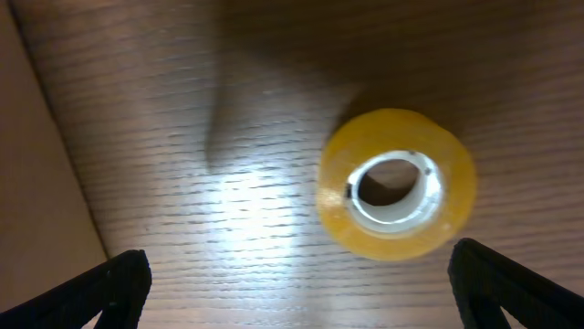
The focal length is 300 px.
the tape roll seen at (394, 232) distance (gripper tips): 45 mm
